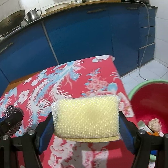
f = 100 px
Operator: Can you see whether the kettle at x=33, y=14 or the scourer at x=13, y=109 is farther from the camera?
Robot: kettle
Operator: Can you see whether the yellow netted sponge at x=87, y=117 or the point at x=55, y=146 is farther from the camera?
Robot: point at x=55, y=146
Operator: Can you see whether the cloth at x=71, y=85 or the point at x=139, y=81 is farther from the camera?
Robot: point at x=139, y=81
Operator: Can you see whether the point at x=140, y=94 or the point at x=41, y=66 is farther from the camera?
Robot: point at x=41, y=66
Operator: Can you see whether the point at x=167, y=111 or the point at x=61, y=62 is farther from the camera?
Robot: point at x=61, y=62
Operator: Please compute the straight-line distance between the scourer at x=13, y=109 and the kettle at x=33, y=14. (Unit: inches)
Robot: 36.6
